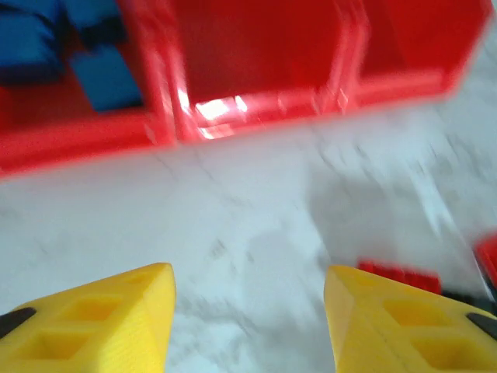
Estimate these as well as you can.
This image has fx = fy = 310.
1. A hand sweeping in sideways from the right side of the frame would come level with which one first, the blue lego at pixel (28,54) or the small blue brick at pixel (104,75)?
the small blue brick
2. Relative to the small blue brick at pixel (104,75), is steering to the right a move away from or toward it?
away from
3. Pulling the blue lego at pixel (28,54) to centre it in the picture: is the leading edge its right or left side?
right
